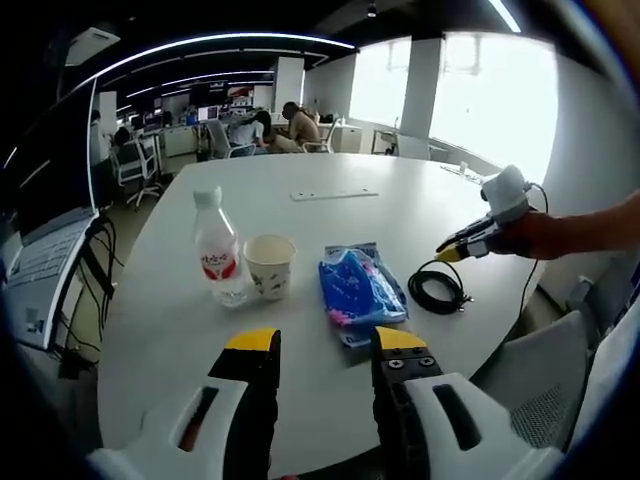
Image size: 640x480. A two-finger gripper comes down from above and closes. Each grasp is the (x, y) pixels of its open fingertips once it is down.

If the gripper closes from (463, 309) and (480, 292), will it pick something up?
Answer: No

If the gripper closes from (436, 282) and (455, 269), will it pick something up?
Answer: Yes

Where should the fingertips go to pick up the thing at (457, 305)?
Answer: [[412, 264], [437, 283]]

